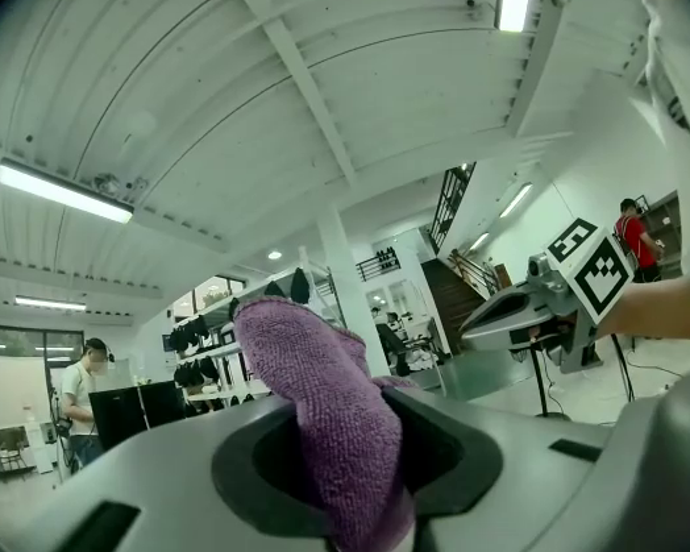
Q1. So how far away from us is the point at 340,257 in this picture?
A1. 2.05 m or so.

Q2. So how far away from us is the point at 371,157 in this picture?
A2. 2.01 m or so.

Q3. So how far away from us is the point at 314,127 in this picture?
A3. 1.53 m or so.

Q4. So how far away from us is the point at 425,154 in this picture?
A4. 1.97 m or so.

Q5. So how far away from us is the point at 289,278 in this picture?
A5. 1.59 m or so.

